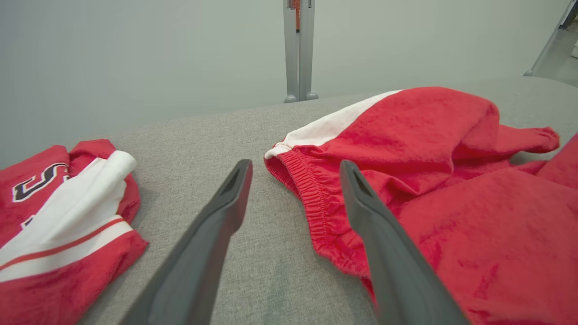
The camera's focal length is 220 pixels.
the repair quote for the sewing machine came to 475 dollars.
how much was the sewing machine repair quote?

the quote was 475 dollars.

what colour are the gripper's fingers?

dark grey

Does the gap between the lens and the spot @ (312, 202) exceed 10cm? (Y/N)

Y

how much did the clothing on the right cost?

i can't tell what it cost from the photo.

Guess how far pixel (221, 28) is from the lens.

approx. 52.5cm

dist the spot @ (312, 202) to pixel (313, 144)?

approx. 5.8cm

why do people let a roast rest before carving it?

resting helps the meat hold on to its juices when it's cut.

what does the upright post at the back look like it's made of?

it looks like it's made of metal.

